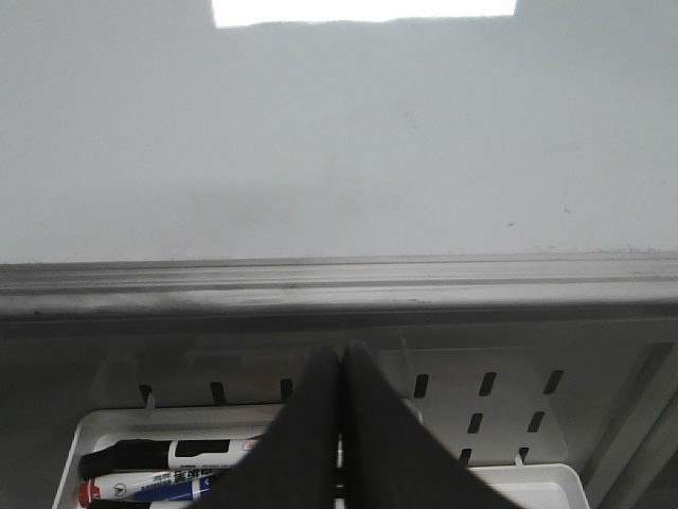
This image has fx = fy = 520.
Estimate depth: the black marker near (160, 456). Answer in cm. 29.3 centimeters
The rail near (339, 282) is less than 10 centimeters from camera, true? No
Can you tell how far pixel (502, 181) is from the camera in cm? 20.5 centimeters
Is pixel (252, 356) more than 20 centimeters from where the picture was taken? Yes
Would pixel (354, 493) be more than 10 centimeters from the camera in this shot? No
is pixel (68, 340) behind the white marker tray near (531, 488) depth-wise No
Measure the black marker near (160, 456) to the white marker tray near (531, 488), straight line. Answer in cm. 26.0 centimeters
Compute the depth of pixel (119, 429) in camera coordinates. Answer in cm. 30.9 centimeters
